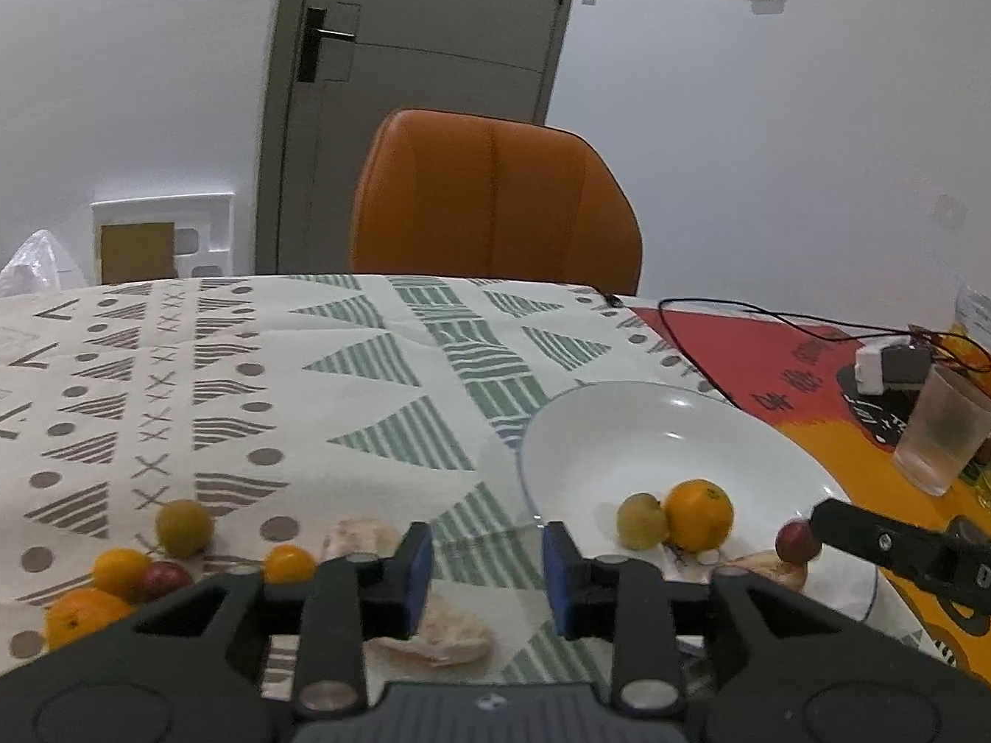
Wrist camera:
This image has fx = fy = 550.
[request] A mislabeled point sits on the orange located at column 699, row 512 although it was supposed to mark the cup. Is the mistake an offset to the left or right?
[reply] left
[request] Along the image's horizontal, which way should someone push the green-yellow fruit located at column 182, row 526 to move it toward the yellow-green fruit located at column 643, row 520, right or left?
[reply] right
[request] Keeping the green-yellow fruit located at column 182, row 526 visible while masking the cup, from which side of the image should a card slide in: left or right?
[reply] right
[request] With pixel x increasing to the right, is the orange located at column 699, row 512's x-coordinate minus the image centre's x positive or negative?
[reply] positive
